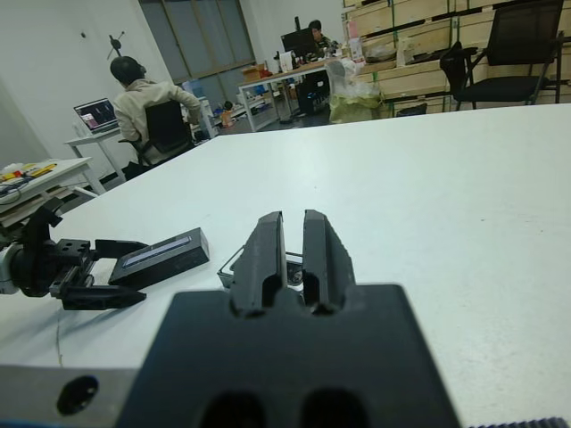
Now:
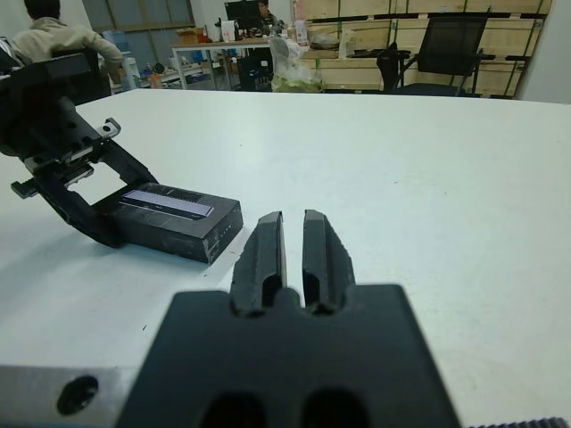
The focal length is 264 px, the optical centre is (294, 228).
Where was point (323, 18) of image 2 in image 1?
[377, 31]
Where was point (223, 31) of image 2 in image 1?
[281, 63]
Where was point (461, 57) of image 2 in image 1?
[538, 44]
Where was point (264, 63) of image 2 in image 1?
[320, 84]
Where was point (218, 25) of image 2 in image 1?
[276, 58]
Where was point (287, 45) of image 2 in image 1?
[343, 64]
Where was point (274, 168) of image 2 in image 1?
[349, 210]
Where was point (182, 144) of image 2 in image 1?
[264, 191]
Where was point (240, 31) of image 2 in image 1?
[296, 59]
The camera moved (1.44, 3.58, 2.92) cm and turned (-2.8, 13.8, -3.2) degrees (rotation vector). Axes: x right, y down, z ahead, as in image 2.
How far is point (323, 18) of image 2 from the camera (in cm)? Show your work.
In image 1: (377, 31)
Lens distortion: small
Corrected for the turn = (377, 31) rotated by (2.8, -13.8, 3.2) degrees = (324, 24)
Shift in y = 24 − 18 = 6 px, too small to triangulate
Depth by eye ≈ 243.4 cm
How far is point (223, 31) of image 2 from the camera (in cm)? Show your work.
In image 1: (281, 63)
Lens distortion: small
Corrected for the turn = (281, 63) rotated by (2.8, -13.8, 3.2) degrees = (224, 35)
Shift in y = 35 − 31 = 4 px, too small to triangulate
Depth by eye ≈ 301.3 cm
